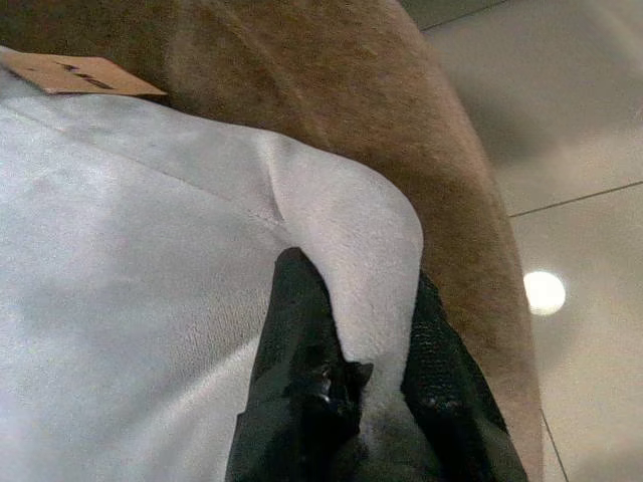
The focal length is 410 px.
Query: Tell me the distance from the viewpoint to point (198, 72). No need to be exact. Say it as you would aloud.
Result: Twenty-two centimetres.
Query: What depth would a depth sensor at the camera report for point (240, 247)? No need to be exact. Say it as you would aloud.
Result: Ten centimetres.
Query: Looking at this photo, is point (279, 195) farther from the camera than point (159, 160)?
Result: No.
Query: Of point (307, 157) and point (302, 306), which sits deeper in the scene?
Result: Point (307, 157).
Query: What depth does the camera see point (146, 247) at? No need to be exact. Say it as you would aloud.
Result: Eleven centimetres.
